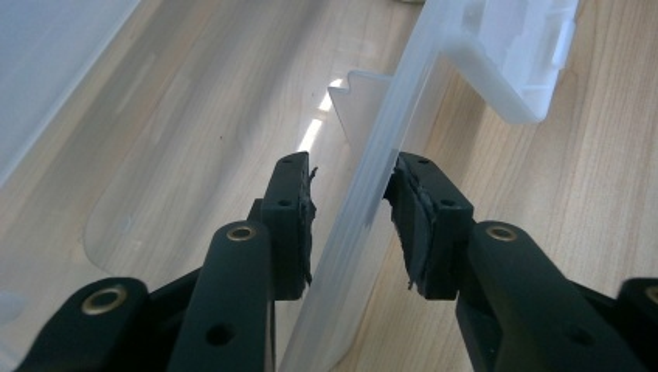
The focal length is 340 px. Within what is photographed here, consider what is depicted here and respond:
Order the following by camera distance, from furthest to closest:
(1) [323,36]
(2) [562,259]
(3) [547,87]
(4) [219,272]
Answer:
(1) [323,36] → (2) [562,259] → (3) [547,87] → (4) [219,272]

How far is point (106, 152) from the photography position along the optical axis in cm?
22.1

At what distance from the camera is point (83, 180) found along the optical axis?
0.713 ft

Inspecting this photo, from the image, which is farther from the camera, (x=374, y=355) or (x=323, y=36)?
(x=323, y=36)

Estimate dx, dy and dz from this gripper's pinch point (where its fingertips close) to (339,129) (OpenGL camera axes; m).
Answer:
(-0.004, 0.034, -0.078)

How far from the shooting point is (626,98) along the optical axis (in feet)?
0.528

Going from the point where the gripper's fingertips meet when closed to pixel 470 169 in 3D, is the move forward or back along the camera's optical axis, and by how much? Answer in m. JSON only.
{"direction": "forward", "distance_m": 0.054}

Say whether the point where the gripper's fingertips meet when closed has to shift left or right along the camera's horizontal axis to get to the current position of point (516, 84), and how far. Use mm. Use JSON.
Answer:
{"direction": "right", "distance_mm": 49}

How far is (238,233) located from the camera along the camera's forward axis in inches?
2.77

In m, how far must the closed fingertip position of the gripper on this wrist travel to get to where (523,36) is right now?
0.081

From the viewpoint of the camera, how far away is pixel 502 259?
0.063m

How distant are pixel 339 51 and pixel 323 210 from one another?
101 millimetres

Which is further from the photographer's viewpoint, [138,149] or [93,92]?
[93,92]

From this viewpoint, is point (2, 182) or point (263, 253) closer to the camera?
point (263, 253)

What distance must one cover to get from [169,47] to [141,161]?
9.1cm

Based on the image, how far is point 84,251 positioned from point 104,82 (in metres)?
0.125

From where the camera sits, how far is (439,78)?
18.7 centimetres

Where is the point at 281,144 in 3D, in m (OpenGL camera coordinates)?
(-0.027, 0.024, -0.194)

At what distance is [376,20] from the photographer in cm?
21.0

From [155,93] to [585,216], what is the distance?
25.7 centimetres

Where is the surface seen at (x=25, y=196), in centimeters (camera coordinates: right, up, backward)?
(-20.4, -0.6, -22.5)

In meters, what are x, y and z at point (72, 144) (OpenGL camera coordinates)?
(-0.177, 0.029, -0.230)

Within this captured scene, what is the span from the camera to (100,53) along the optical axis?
256 millimetres

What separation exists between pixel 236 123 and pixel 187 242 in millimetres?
76

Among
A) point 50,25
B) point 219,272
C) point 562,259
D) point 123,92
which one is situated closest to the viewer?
point 219,272

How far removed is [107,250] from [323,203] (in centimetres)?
13.1

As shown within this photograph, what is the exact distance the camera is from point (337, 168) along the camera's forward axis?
181 mm
